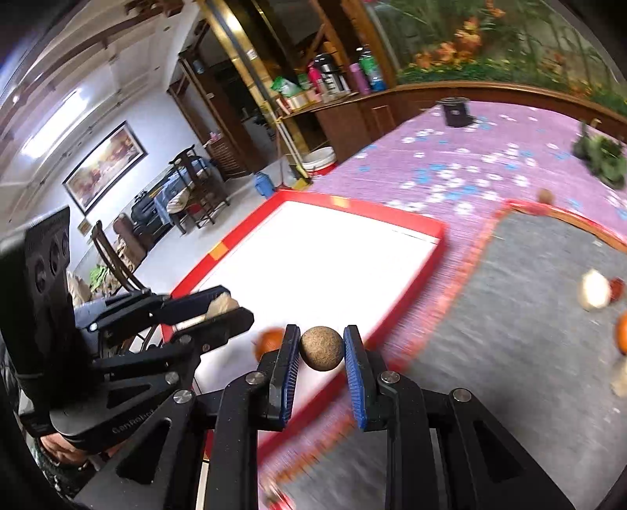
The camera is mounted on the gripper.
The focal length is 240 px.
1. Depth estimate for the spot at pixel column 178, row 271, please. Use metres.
2.38
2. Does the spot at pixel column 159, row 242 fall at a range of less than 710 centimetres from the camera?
Yep
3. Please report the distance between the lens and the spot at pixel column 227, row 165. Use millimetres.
3852
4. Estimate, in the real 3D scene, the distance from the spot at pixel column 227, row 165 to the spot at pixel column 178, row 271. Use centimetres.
241
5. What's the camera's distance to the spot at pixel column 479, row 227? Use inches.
8
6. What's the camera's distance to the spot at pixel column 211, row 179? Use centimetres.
293
